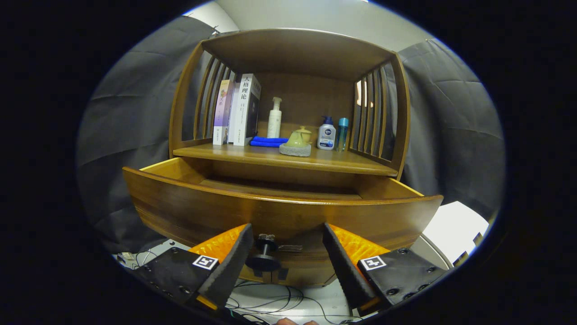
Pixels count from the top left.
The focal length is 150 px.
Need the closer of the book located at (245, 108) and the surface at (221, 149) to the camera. surface at (221, 149)
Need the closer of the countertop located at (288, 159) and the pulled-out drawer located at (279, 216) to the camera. pulled-out drawer
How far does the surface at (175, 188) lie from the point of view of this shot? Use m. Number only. 0.126
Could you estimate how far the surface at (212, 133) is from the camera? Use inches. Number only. 16.4
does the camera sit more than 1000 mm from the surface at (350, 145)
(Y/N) N
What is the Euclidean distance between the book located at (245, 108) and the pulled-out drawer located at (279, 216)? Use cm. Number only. 37.0
